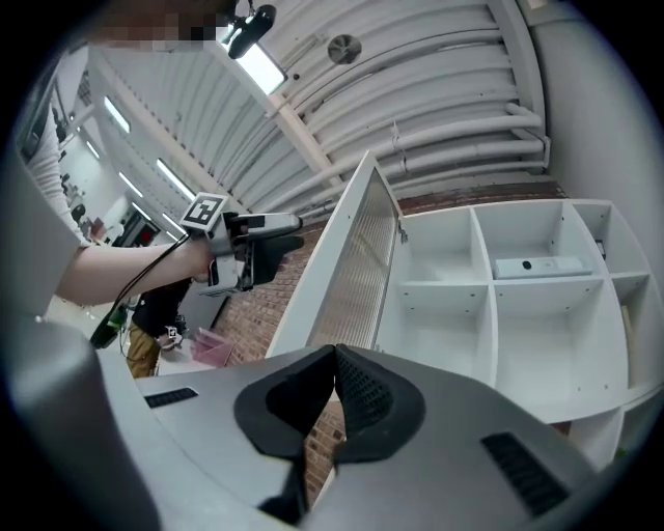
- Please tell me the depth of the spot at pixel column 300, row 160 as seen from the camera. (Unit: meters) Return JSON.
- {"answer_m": 1.668}
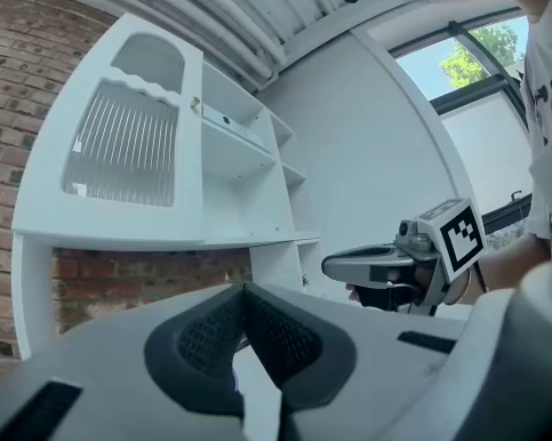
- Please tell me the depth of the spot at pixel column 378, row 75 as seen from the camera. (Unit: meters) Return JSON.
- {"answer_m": 0.883}
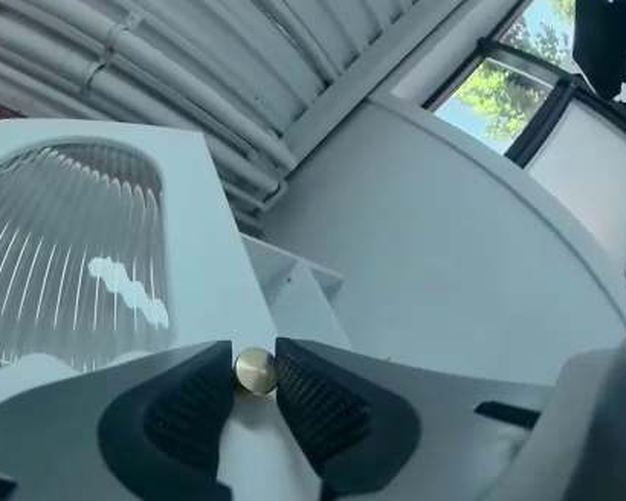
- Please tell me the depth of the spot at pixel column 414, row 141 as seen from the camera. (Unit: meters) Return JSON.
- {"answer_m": 1.101}
